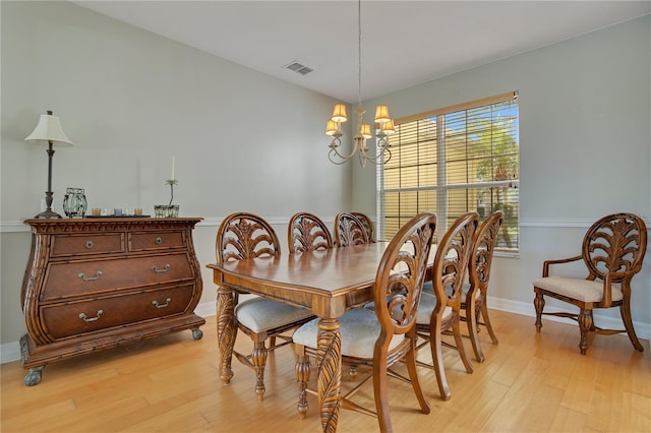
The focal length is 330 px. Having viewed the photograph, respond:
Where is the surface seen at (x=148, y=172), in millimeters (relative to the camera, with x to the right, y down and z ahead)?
(-1573, -392, 2893)

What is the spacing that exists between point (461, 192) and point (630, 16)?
1.97 metres

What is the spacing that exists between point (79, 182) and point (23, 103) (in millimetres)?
626

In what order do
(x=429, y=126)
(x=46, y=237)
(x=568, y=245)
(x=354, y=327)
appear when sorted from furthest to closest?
(x=429, y=126), (x=568, y=245), (x=46, y=237), (x=354, y=327)

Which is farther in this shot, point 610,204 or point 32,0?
point 610,204

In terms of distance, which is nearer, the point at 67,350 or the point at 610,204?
the point at 67,350

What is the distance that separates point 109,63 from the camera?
2.68 meters

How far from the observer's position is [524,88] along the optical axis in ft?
10.7

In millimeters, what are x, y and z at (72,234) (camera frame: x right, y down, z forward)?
(-1648, 116, 2127)

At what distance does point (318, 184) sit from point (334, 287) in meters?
3.10

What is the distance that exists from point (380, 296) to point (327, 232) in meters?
1.44

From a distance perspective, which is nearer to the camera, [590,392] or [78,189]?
[590,392]

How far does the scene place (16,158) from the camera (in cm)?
228

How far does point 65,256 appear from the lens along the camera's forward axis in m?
2.10

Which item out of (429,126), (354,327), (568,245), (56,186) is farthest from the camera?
(429,126)

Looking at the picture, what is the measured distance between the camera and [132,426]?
62.4 inches

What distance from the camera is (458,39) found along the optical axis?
301 cm

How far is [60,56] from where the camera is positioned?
246 cm

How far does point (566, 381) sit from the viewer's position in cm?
196

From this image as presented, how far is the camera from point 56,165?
2.43m

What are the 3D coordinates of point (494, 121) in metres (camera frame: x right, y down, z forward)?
(1.80, -1.01, 3.47)

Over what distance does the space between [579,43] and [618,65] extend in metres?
0.39

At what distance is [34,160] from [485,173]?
401 cm
